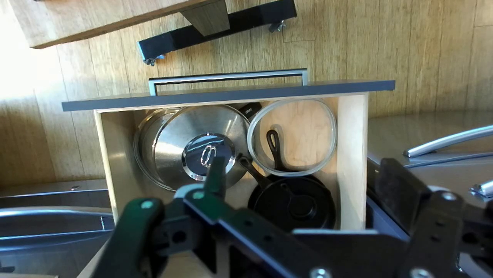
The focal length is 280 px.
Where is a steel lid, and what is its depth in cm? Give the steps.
Position in the image: (202, 134)
Opposite edges: (154, 149), (246, 144)
Size in the image = √((246 − 154)² + (149 − 144)²) = 92 px
Real size ≈ 25.2 cm
Distance = focal length × real size / size in the image = 280 × 25.2 / 92 = 76.7 cm
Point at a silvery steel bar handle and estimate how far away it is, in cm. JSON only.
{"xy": [475, 133], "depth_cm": 73.0}
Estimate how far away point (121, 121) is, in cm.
74.8
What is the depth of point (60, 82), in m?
1.23
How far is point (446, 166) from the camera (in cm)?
67.6
